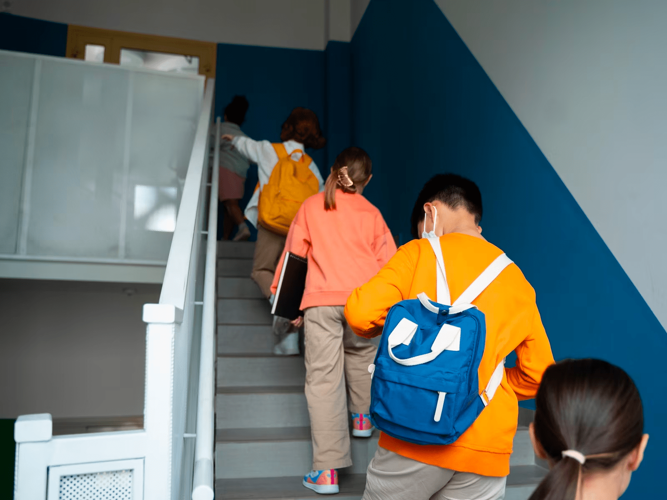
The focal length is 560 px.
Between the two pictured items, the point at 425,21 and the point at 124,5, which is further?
the point at 124,5

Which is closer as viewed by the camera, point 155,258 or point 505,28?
point 505,28

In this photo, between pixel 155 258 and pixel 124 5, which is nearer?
pixel 155 258

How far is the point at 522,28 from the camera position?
2.77 metres

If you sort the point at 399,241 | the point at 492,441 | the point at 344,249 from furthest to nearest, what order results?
the point at 399,241, the point at 344,249, the point at 492,441

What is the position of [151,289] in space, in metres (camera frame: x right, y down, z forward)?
(-1.74, 0.38, 5.39)

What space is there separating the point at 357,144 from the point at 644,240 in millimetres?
4168

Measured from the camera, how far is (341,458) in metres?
2.04

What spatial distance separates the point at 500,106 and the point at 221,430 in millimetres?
2137

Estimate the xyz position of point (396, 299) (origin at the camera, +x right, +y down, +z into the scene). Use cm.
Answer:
(14, 11, 126)

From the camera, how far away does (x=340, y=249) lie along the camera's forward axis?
2.13 meters

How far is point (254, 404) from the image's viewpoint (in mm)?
2517

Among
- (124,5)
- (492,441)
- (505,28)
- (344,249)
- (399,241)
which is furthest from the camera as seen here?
(124,5)

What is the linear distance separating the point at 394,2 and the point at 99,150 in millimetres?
2717

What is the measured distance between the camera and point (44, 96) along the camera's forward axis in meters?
3.80

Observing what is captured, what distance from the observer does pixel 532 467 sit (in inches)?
94.8

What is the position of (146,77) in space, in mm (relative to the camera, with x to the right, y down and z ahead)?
(-1323, -1223, 3986)

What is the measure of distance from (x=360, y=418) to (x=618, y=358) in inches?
40.1

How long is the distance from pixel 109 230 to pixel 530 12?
2930mm

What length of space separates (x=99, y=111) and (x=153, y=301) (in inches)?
100

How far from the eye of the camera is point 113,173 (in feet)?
12.8

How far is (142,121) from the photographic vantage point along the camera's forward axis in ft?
13.0

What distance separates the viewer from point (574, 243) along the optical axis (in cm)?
233
